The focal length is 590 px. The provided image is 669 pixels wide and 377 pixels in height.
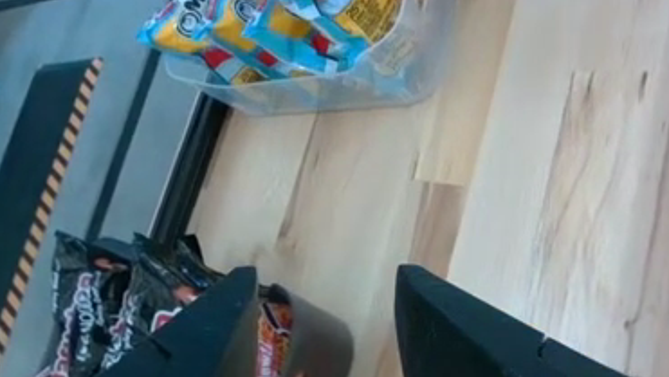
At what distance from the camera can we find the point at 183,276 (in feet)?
0.990

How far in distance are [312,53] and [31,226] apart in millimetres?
1978

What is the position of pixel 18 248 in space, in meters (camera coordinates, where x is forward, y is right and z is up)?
(2.023, -1.160, -0.219)

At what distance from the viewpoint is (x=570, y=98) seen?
1.185 feet

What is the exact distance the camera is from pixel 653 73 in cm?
34.3

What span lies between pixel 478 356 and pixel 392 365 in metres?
0.296

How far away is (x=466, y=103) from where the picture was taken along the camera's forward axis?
39.7 centimetres

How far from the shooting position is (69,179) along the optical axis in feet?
6.764

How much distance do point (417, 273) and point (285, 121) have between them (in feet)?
1.243

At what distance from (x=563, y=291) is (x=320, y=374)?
140 mm

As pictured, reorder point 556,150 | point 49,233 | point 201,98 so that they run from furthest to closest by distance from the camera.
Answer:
point 49,233 > point 201,98 > point 556,150

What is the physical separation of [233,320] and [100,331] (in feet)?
1.017

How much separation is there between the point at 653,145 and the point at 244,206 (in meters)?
0.279

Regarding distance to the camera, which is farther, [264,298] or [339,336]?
[339,336]

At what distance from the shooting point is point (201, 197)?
494mm

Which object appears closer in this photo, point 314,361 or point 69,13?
point 314,361

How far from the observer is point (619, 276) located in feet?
1.030

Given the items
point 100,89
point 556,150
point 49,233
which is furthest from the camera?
point 100,89

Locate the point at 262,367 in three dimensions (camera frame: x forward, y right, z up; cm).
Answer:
(29.8, -3.8, -9.2)

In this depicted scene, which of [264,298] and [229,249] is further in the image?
[229,249]

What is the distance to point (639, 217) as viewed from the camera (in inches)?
12.57

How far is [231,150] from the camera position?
1.622 ft

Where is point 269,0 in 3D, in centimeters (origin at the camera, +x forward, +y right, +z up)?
(38.5, -4.4, 12.4)
